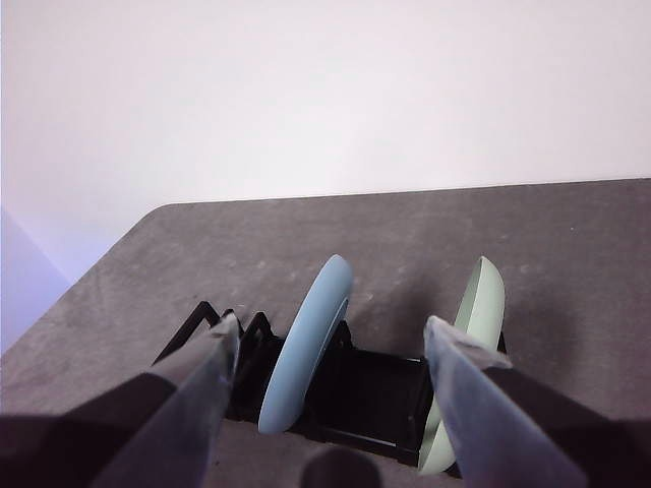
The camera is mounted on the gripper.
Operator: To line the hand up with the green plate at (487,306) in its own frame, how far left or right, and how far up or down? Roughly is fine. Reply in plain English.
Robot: To line the gripper up with the green plate at (487,306) in its own frame, it should move 12cm right and 10cm down.
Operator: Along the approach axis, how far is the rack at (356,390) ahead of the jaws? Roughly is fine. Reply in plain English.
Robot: Estimated 32cm.
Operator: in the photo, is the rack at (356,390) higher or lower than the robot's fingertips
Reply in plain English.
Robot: The rack at (356,390) is lower in the photo.
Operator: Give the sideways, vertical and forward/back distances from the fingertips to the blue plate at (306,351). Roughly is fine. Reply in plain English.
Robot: 2cm left, 16cm down and 22cm forward, relative to the hand.
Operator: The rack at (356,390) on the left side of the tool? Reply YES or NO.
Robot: NO
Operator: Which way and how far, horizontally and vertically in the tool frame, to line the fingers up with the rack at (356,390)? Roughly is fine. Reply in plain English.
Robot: The sideways and vertical offset from the gripper's axis to the rack at (356,390) is 3cm right and 28cm down.
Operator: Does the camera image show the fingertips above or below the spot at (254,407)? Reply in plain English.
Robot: The fingertips appear above the spot at (254,407) in the camera image.
